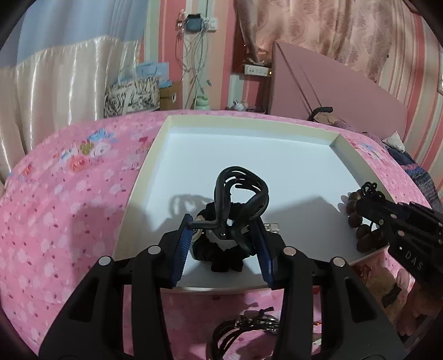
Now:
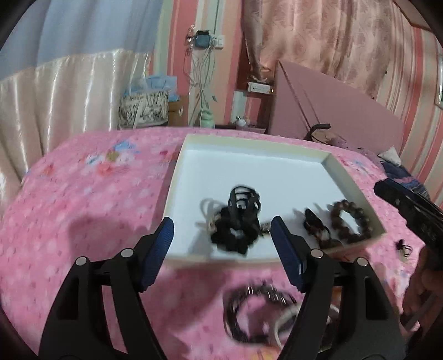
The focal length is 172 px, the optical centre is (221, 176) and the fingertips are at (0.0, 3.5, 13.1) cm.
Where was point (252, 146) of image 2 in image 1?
[249, 127]
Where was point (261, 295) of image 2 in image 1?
[257, 326]
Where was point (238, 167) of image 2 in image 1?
[232, 151]
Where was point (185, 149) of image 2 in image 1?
[167, 132]
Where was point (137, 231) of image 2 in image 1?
[103, 236]
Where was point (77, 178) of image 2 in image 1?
[49, 176]
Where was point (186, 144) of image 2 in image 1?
[168, 127]
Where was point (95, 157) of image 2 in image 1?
[68, 150]
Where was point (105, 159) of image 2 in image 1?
[77, 151]
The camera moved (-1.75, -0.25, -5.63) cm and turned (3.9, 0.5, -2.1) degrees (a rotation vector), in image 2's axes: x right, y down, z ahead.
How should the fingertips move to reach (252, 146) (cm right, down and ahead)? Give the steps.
Same point in image 1: (249, 127)
Lens distortion: small
Without the rotation = (249, 127) rotated by (-3.9, -0.5, 2.1) degrees = (249, 140)
Parallax in y = 140 - 146 = -6 px, too small to triangulate
Depth ~ 33.4 cm
Right of the camera ~ 6.3 cm
Down from the camera ~ -5.9 cm
Offset = (right, down, depth) - fingertips = (6.3, -5.9, 33.4) - (0.0, 3.5, 13.1) = (6.3, -9.4, 20.3) cm
Would the fingertips close on that exact spot? no
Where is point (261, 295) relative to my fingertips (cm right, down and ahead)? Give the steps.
Same point in image 1: (257, 326)
Lens distortion: too large to triangulate
Depth ~ 13.6 cm
Right of the camera ~ 4.0 cm
Down from the camera ~ 11.8 cm
Offset = (right, down, depth) - fingertips = (4.0, 11.8, 13.6) - (0.0, 3.5, 13.1) = (4.0, 8.3, 0.5) cm
Would the fingertips close on that exact spot? no
